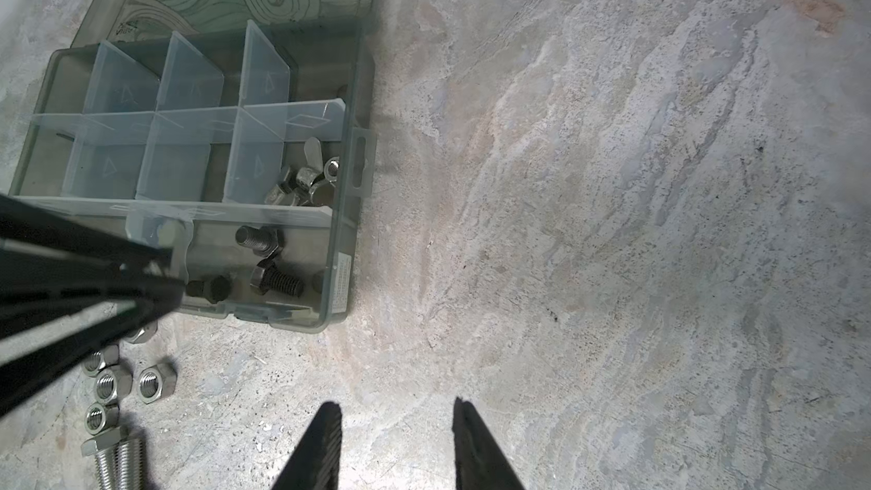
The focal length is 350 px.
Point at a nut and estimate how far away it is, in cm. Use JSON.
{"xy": [155, 382], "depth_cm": 27.1}
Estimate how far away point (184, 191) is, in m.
0.281
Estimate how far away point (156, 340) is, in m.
0.284
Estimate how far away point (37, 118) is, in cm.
29.3
